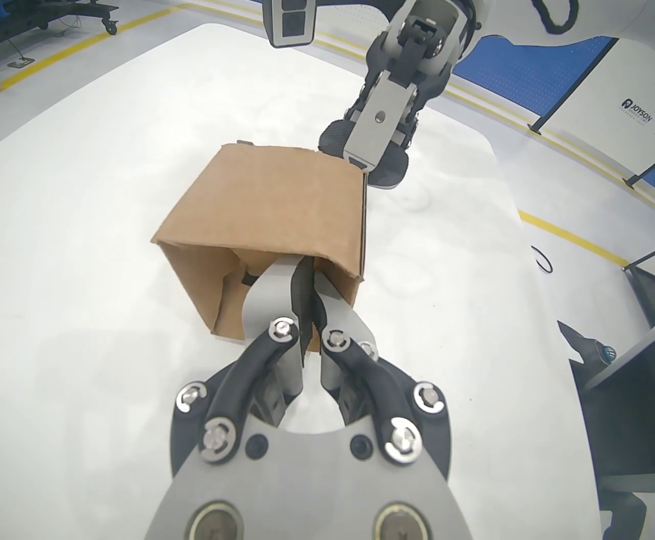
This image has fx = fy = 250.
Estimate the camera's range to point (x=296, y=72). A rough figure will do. Roughly 39 cm.
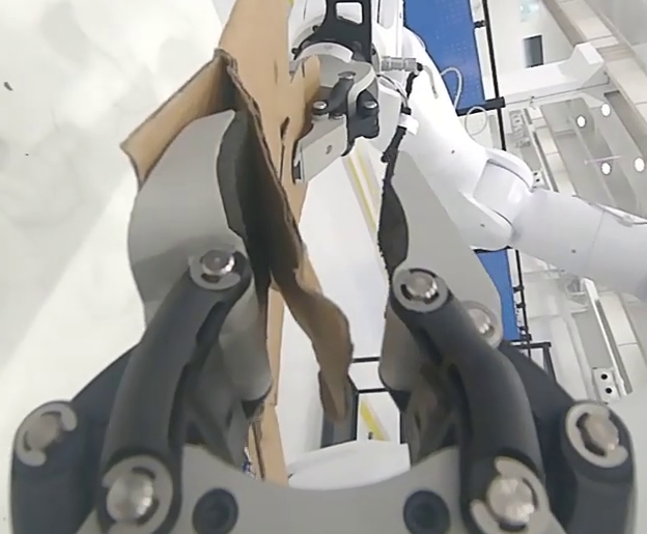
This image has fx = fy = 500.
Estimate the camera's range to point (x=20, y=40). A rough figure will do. Roughly 31 cm.
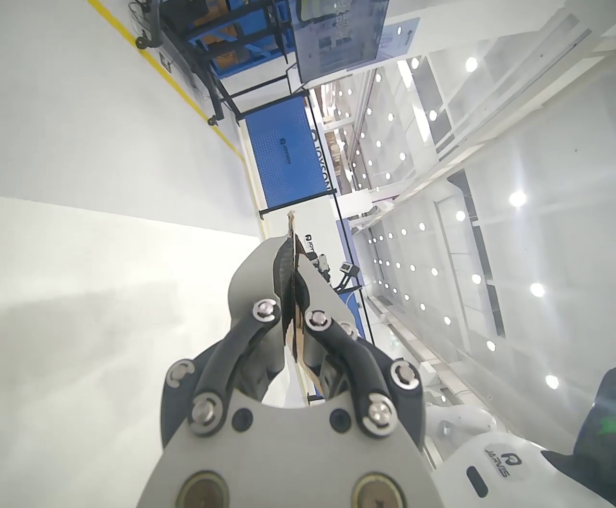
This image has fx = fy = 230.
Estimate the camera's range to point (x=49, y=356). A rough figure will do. Roughly 18 cm.
